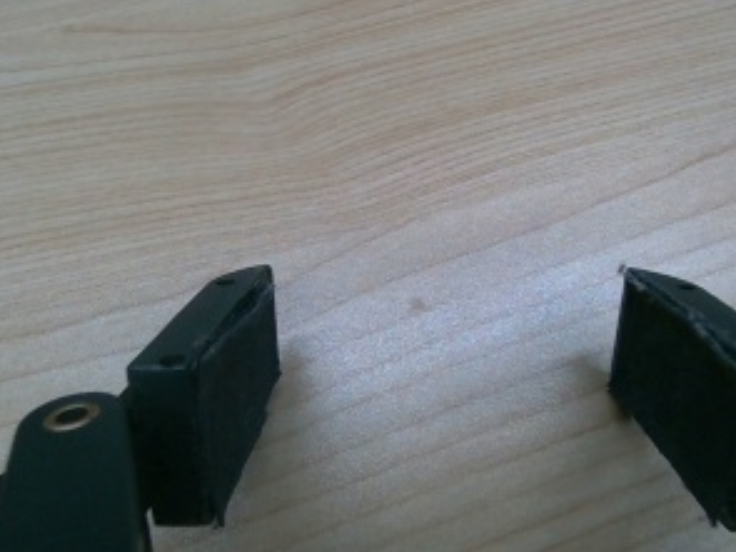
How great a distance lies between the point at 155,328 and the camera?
0.372 ft

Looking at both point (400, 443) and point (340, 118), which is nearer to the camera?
point (400, 443)

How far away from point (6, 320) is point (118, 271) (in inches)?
0.94

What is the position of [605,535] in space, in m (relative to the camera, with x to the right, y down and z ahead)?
(0.040, 0.044, 0.090)

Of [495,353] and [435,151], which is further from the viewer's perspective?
[435,151]

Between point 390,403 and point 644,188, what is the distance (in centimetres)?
7.9

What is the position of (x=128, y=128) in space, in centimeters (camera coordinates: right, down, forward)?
(-6.1, -3.8, 14.1)

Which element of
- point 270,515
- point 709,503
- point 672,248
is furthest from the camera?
point 672,248

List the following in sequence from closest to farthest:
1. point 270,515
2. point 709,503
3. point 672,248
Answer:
point 709,503, point 270,515, point 672,248

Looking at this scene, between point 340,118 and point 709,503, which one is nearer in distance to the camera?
point 709,503

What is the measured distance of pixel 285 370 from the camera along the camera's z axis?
0.352ft

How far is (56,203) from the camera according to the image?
0.428 feet

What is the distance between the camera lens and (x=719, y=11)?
0.515ft

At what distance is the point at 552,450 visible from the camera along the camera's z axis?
0.097 meters

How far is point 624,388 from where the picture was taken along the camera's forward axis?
9.5 cm

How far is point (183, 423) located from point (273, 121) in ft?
0.310

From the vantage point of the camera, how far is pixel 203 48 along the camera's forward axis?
156mm

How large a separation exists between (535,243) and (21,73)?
14.6 centimetres

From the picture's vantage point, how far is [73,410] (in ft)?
0.215

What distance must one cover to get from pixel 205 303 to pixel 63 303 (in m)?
0.055

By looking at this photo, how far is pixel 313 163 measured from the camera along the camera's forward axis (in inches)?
5.24

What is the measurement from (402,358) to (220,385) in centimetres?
4.5

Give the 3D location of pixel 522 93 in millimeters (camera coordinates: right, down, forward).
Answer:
(41, -49, 142)
